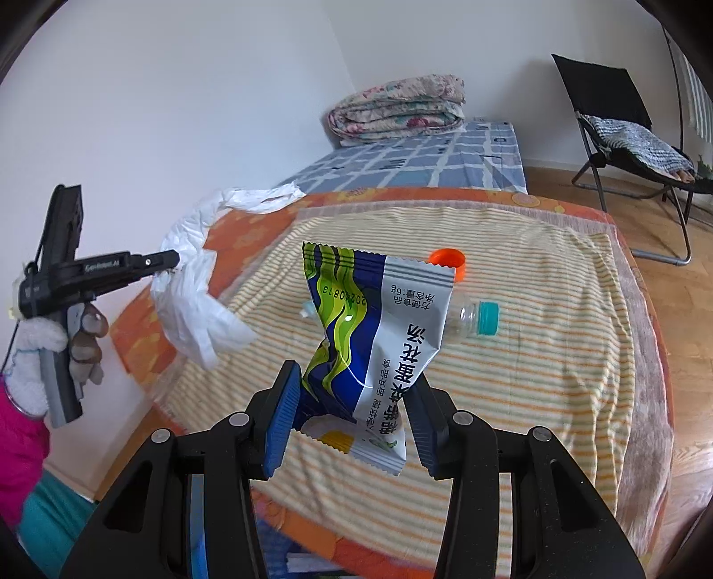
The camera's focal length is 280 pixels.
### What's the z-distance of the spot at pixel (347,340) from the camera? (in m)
0.11 metres.

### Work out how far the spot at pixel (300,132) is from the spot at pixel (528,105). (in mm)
1333 millimetres.

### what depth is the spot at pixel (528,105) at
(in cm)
105 centimetres.

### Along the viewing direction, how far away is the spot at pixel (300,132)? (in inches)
47 inches.

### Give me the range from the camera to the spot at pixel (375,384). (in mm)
105 millimetres.

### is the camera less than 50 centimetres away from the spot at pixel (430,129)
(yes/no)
No.

